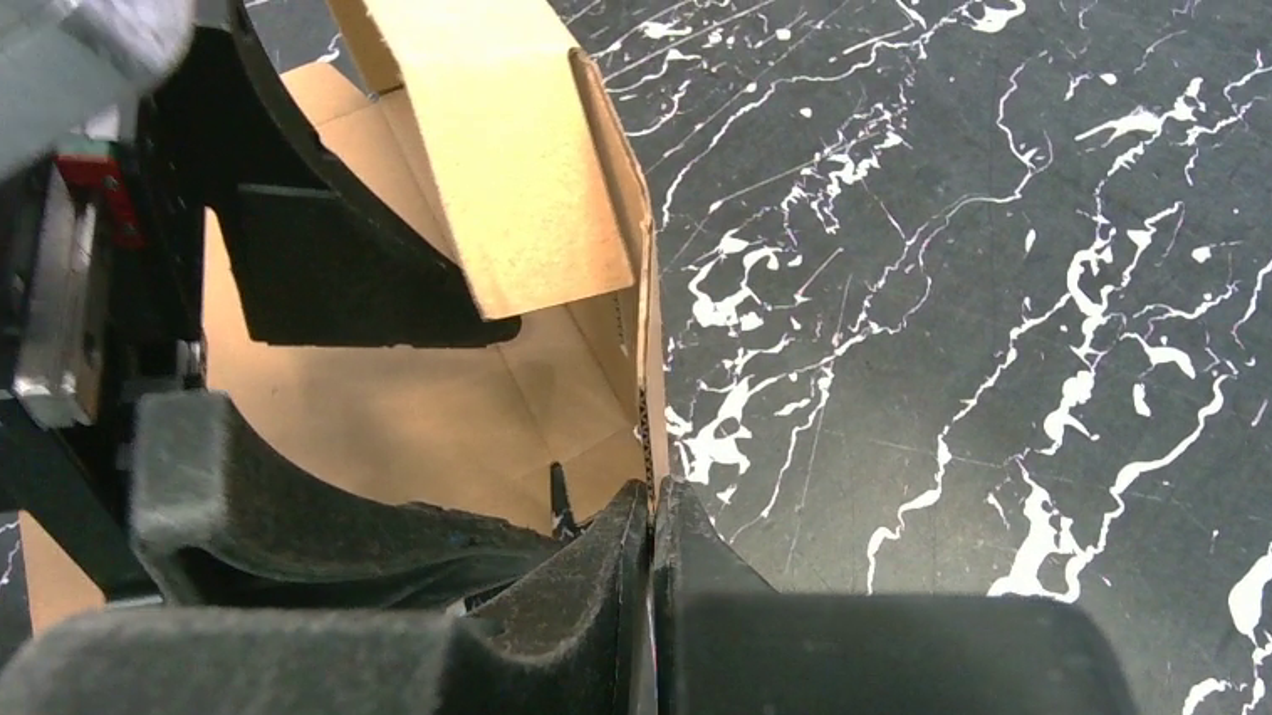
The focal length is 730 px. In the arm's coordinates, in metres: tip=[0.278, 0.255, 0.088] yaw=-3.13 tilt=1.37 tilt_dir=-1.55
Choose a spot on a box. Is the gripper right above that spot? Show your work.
Box: at (487, 143)
Where the gripper would land: (677, 589)
Error right in the picture ≈ -0.019 m
Error up in the picture ≈ 0.032 m
Picture right, in the arm's axes = (cos(yaw), sin(yaw)) = (cos(-3.13), sin(-3.13)) = (-1.000, -0.012)
Picture up, in the arm's axes = (-sin(yaw), cos(yaw)) = (0.012, -1.000)
Move = error right × picture right + error up × picture up = -0.019 × (-1.000, -0.012) + 0.032 × (0.012, -1.000) = (0.019, -0.032) m
Goal = tip + move = (0.278, 0.255) + (0.019, -0.032) = (0.297, 0.223) m
Length of the move = √(0.019² + (-0.032)²) = 0.037 m
Lined up (within 0.02 m)? 0.037 ≥ 0.02, so no
